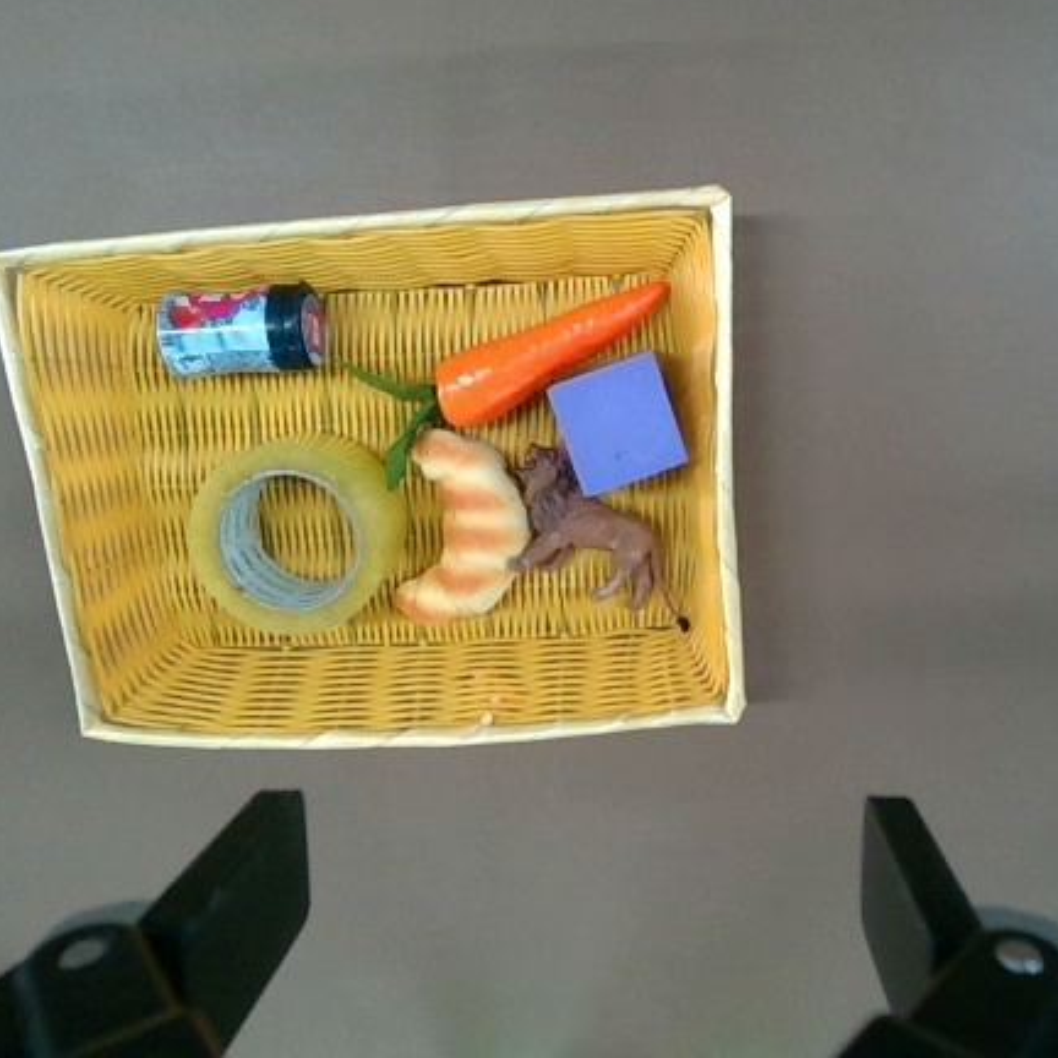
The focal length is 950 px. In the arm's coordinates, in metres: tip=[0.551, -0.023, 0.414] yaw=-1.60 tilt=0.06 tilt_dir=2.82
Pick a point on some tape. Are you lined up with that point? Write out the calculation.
Tape: pixel (251, 586)
Where the gripper would land: (642, 472)
Offset right in the picture ≈ -0.226 m
Offset up in the picture ≈ -0.068 m
Picture right, in the arm's axes = (cos(yaw), sin(yaw)) = (cos(-1.60), sin(-1.60)) = (-0.029, -1.000)
Picture up, in the arm's axes = (-sin(yaw), cos(yaw)) = (1.000, -0.029)
Move = offset right * picture right + offset up * picture up = -0.226 * (-0.029, -1.000) + (-0.068) * (1.000, -0.029) = (-0.061, 0.228) m
New position = tip + move = (0.551, -0.023) + (-0.061, 0.228) = (0.490, 0.205) m
Distance to move = sqrt((-0.061)^2 + 0.228^2) = 0.236 m
Lined up (within 0.02 m)? 0.236 >= 0.02, so no
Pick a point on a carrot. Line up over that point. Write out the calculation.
Carrot: pixel (481, 383)
Where the gripper would land: (642, 472)
Offset right in the picture ≈ -0.088 m
Offset up in the picture ≈ 0.046 m
Picture right, in the arm's axes = (cos(yaw), sin(yaw)) = (cos(-1.60), sin(-1.60)) = (-0.029, -1.000)
Picture up, in the arm's axes = (-sin(yaw), cos(yaw)) = (1.000, -0.029)
Move = offset right * picture right + offset up * picture up = -0.088 * (-0.029, -1.000) + 0.046 * (1.000, -0.029) = (0.049, 0.087) m
New position = tip + move = (0.551, -0.023) + (0.049, 0.087) = (0.600, 0.064) m
Distance to move = sqrt(0.049^2 + 0.087^2) = 0.100 m
Lined up already (within 0.02 m)? 0.100 >= 0.02, so no
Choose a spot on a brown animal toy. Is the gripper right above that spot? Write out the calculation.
Brown animal toy: pixel (571, 520)
Where the gripper would land: (642, 472)
Offset right in the picture ≈ -0.041 m
Offset up in the picture ≈ -0.032 m
Picture right, in the arm's axes = (cos(yaw), sin(yaw)) = (cos(-1.60), sin(-1.60)) = (-0.029, -1.000)
Picture up, in the arm's axes = (-sin(yaw), cos(yaw)) = (1.000, -0.029)
Move = offset right * picture right + offset up * picture up = -0.041 * (-0.029, -1.000) + (-0.032) * (1.000, -0.029) = (-0.031, 0.042) m
New position = tip + move = (0.551, -0.023) + (-0.031, 0.042) = (0.520, 0.019) m
Distance to move = sqrt((-0.031)^2 + 0.042^2) = 0.052 m
Lined up (within 0.02 m)? 0.052 >= 0.02, so no
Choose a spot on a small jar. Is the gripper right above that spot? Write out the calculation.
Small jar: pixel (263, 329)
Where the gripper would land: (642, 472)
Offset right in the picture ≈ -0.201 m
Offset up in the picture ≈ 0.078 m
Picture right, in the arm's axes = (cos(yaw), sin(yaw)) = (cos(-1.60), sin(-1.60)) = (-0.029, -1.000)
Picture up, in the arm's axes = (-sin(yaw), cos(yaw)) = (1.000, -0.029)
Move = offset right * picture right + offset up * picture up = -0.201 * (-0.029, -1.000) + 0.078 * (1.000, -0.029) = (0.084, 0.199) m
New position = tip + move = (0.551, -0.023) + (0.084, 0.199) = (0.635, 0.176) m
Distance to move = sqrt(0.084^2 + 0.199^2) = 0.216 m
Lined up (within 0.02 m)? 0.216 >= 0.02, so no
